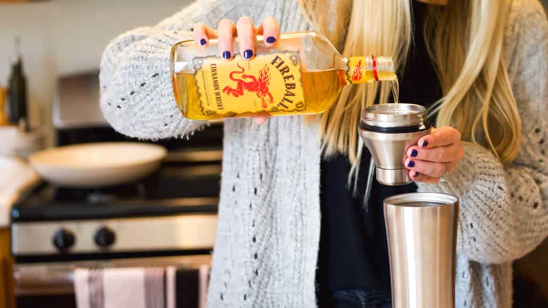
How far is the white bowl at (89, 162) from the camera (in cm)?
201.0
